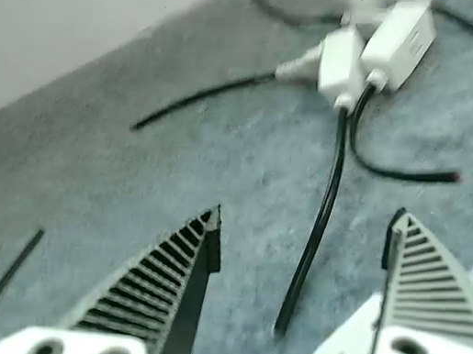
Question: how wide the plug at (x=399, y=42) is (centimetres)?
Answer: Best guess: 3.2 cm.

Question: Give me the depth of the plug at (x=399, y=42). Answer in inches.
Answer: Estimated at 9.7 in.

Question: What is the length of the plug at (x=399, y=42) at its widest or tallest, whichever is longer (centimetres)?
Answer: Best guess, 6.2 cm.

